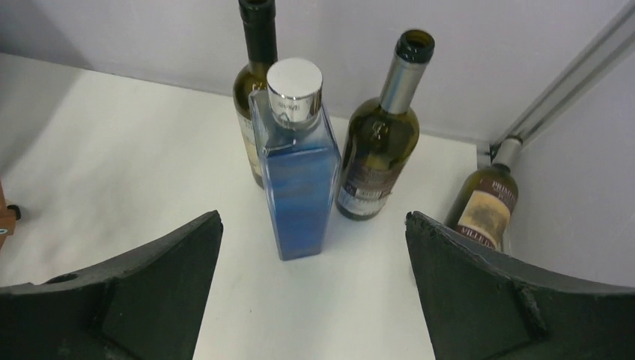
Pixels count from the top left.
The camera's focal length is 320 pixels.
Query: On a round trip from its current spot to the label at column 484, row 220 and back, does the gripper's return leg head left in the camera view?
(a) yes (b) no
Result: (a)
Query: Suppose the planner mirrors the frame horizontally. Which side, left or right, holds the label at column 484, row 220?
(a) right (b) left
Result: (b)
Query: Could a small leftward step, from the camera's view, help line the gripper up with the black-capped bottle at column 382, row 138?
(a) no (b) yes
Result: (a)
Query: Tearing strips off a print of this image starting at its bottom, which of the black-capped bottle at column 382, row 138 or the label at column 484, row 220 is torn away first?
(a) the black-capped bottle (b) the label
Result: (b)
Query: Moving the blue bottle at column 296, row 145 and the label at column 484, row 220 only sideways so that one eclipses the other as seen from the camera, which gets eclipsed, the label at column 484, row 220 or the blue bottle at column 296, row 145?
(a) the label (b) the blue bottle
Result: (a)
